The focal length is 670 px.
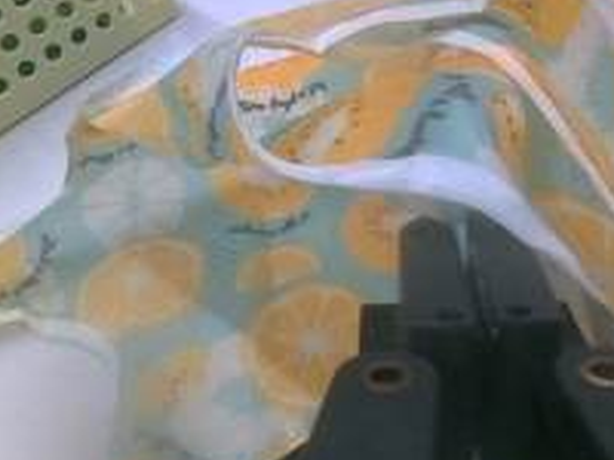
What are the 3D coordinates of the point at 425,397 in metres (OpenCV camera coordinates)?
(0.012, 0.016, 0.064)

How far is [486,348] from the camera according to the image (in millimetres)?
77

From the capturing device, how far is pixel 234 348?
217 millimetres

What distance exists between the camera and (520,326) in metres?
0.07

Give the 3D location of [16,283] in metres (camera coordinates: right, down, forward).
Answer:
(-0.102, 0.019, 0.253)

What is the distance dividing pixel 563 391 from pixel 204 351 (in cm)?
16.8

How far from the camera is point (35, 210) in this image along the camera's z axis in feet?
1.01

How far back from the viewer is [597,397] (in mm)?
63

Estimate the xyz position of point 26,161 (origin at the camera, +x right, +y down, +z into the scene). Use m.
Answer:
(-0.128, -0.032, 0.329)

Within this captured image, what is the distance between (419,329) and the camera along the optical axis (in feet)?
0.25

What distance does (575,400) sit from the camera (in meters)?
0.06

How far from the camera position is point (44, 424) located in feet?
0.78

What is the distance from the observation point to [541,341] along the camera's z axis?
0.244ft
